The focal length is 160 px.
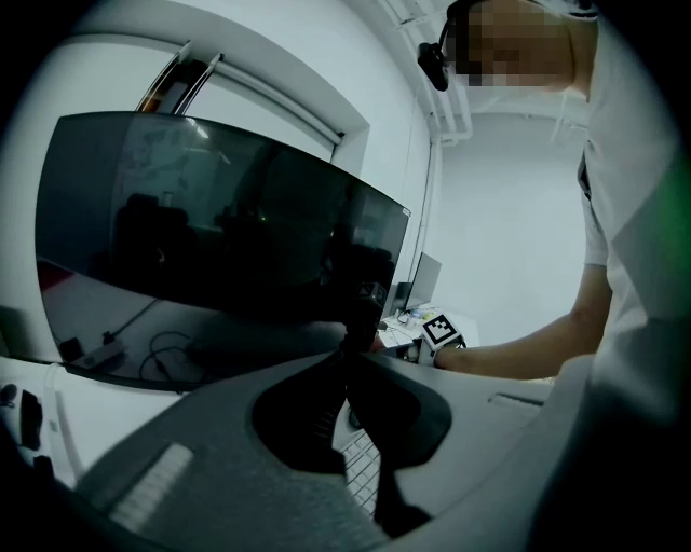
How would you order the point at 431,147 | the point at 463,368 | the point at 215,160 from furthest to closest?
the point at 431,147 > the point at 463,368 > the point at 215,160

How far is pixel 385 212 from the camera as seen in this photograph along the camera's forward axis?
288 mm

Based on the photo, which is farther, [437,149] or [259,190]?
[437,149]

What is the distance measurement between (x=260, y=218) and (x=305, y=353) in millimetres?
227

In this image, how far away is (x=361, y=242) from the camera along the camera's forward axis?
0.273 m

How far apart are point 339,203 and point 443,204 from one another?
6.465 feet

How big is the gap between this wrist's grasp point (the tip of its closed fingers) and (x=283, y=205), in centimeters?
18.3

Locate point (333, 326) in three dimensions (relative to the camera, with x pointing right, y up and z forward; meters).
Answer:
(-0.020, -0.097, 0.286)

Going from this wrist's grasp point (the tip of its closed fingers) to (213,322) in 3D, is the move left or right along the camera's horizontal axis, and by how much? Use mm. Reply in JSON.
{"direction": "left", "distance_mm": 178}

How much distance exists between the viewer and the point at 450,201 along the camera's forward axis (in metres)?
1.601

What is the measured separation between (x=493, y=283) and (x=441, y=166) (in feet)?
4.693

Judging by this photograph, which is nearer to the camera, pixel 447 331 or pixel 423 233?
pixel 447 331

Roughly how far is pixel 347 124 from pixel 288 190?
32.24 inches

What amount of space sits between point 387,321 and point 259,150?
1014mm

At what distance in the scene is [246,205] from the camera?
0.167m

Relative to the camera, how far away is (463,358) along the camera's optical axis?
0.794ft

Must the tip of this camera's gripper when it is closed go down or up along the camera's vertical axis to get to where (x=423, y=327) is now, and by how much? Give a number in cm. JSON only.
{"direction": "down", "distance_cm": 5.9}

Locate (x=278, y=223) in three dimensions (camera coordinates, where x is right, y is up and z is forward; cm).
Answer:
(-8.4, 6.3, 19.4)

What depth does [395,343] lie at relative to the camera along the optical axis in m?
0.709

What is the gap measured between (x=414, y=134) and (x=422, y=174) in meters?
0.402

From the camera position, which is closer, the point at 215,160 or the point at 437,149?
the point at 215,160

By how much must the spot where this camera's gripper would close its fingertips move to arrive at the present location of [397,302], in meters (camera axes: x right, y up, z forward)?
(0.359, -0.150, 0.965)

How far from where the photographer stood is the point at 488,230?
1364 mm

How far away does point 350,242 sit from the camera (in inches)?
10.28

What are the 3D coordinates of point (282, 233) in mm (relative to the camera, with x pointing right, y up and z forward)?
(-80, 51, 200)

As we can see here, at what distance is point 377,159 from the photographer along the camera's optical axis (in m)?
0.752

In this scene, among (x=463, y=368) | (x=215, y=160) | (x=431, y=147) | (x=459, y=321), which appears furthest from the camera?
(x=431, y=147)
